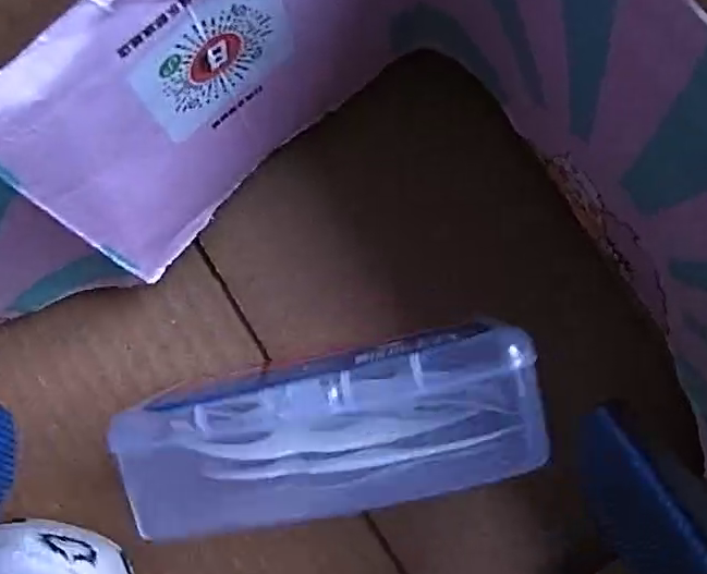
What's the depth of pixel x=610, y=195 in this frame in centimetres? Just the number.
12.6
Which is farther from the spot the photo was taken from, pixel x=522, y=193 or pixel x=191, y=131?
pixel x=522, y=193
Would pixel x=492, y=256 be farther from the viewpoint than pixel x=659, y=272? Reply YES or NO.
YES.
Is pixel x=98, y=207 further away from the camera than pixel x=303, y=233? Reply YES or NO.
NO.
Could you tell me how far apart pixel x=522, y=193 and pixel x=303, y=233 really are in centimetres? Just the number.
5.2
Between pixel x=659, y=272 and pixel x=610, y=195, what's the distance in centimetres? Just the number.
1.9
